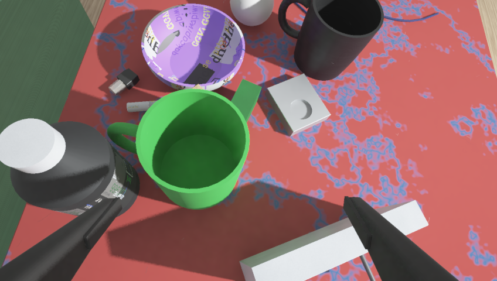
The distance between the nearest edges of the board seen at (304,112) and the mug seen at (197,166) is 7 centimetres.
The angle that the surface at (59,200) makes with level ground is 55°.
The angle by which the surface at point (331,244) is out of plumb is 90°.
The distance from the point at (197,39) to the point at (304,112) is 16 centimetres.
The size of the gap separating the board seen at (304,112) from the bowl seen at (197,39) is 4 centimetres.
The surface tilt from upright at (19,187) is 35°.
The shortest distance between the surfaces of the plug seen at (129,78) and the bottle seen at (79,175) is 7 centimetres.
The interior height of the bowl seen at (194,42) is 4 centimetres.
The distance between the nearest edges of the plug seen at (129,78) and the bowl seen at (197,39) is 2 centimetres.
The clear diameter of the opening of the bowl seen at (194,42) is 11 centimetres.
